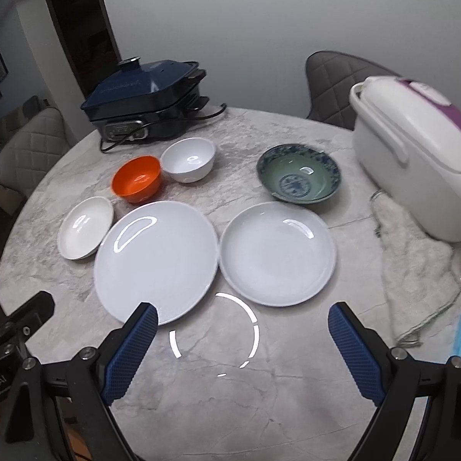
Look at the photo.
More than 33 centimeters wide: is that true of the smaller white plate at 278,252?
no
Along the viewing direction, how far away is the cloth (cm)?
30.4
what's the real distance the smaller white plate at 278,252 to the large plate at 157,260
Report lengths in cm.
19.9
